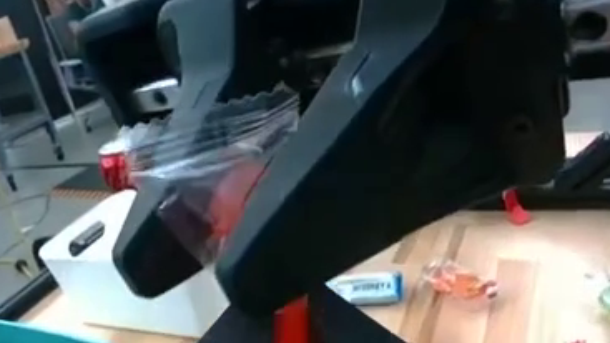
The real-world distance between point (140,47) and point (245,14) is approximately 47 millimeters.
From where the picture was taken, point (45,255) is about 468 millimeters away.
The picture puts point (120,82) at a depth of 171 millimeters.
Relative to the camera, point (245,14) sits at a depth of 136 millimeters.
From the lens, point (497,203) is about 531 millimeters away.
